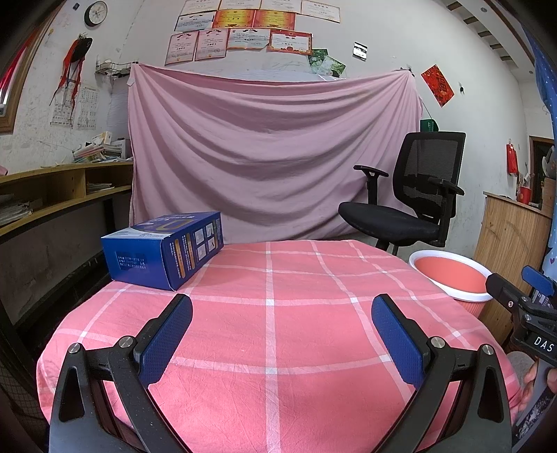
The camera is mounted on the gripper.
the blue cardboard box seen at (163, 249) distance from lens: 233mm
the pink checked cloth seen at (278, 330) distance from lens: 206mm
lens-to-black office chair seen at (414, 194) distance: 998mm
3D distance between point (437, 147) and the blue cardboard box seen at (163, 249): 1212mm
point (432, 305) distance from viewpoint: 235mm
measured depth of the pink sheet seen at (272, 149): 1086mm
